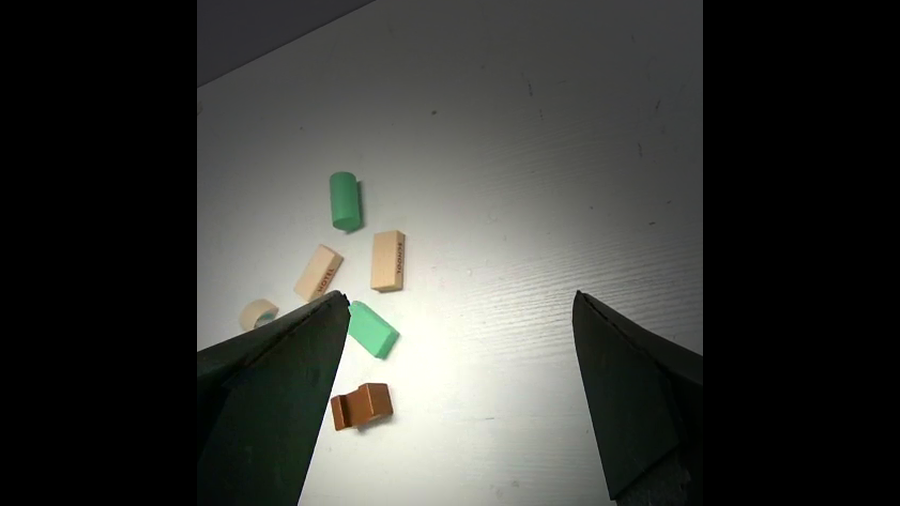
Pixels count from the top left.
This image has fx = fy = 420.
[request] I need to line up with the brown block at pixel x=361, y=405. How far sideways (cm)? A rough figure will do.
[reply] 10 cm left
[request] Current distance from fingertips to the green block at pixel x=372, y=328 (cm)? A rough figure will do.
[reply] ~28 cm
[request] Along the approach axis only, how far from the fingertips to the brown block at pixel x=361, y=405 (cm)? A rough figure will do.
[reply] ~5 cm
